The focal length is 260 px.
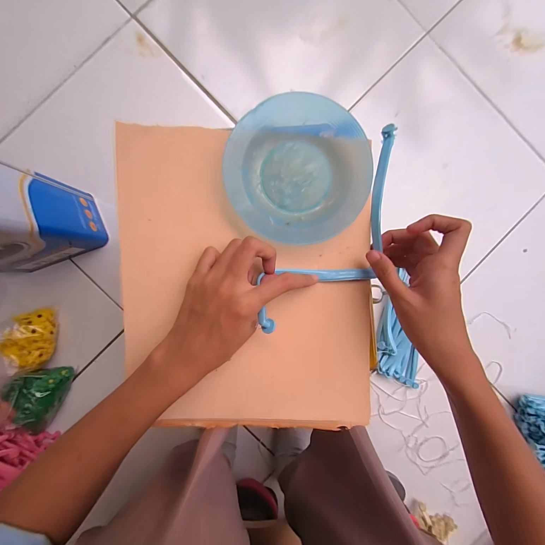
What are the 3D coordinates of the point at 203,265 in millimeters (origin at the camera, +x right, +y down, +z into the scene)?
(-62, -7, 233)

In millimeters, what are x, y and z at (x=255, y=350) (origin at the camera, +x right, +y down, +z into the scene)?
(-16, 76, 252)

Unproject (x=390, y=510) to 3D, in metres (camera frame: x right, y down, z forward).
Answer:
(0.100, 0.201, 0.218)

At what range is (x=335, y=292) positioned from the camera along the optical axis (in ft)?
0.836

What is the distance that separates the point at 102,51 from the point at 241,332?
57.8cm

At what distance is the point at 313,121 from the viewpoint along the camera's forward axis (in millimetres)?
235

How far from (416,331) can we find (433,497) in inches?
21.96

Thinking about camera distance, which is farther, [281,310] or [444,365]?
[281,310]

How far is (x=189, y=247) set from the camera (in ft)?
0.804

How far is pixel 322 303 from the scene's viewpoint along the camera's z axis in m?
0.256

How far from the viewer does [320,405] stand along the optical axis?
0.830ft

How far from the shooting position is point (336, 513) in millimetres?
250

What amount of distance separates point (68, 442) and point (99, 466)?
32mm

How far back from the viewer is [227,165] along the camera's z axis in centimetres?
22.6

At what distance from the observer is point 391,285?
0.217 meters

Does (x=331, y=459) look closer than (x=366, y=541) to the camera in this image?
No

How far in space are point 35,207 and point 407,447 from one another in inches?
28.78

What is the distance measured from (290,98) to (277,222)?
10.8 centimetres

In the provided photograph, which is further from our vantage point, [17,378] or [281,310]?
[17,378]

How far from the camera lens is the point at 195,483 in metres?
0.190

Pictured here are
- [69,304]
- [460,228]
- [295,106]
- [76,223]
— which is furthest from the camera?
[69,304]

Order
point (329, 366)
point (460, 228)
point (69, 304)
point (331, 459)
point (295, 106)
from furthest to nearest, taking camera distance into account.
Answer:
point (69, 304), point (331, 459), point (329, 366), point (295, 106), point (460, 228)

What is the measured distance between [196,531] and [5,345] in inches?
18.96
